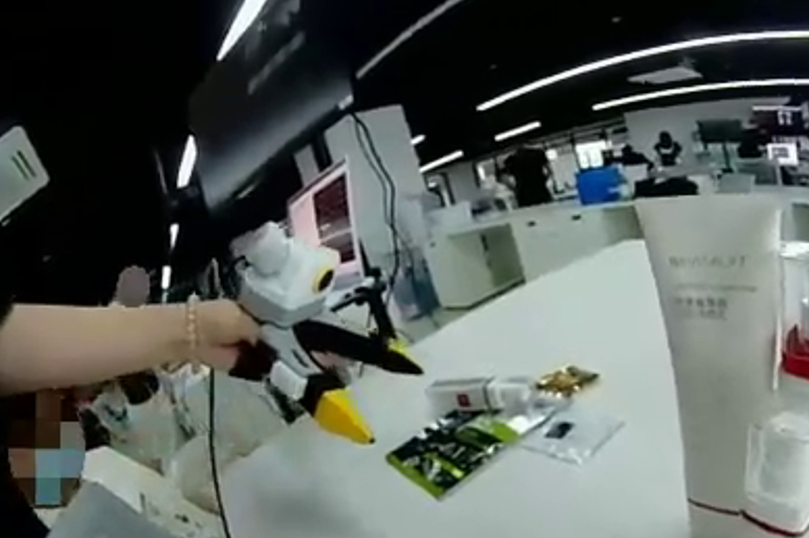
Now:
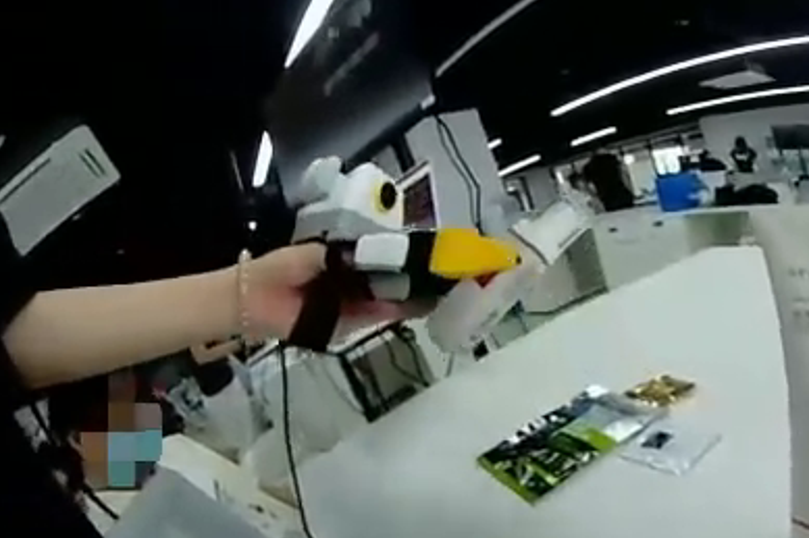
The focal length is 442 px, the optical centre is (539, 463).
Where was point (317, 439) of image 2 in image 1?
[238, 443]
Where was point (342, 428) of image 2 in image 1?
[261, 432]
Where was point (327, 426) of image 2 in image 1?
[247, 430]
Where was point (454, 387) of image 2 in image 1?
[366, 388]
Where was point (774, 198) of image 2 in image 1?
[694, 190]
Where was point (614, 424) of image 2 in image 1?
[518, 417]
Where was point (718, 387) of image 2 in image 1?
[621, 376]
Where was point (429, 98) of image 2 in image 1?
[348, 99]
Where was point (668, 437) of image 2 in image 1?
[570, 426]
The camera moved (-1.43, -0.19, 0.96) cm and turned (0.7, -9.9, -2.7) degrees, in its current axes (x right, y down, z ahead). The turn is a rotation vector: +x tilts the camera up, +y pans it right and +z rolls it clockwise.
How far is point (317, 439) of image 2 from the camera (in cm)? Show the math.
In image 1: (238, 443)
Lens distortion: too large to triangulate
Depth ≈ 173.3 cm
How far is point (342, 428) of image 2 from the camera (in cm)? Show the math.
In image 1: (261, 432)
Lens distortion: too large to triangulate
Depth ≈ 179.0 cm
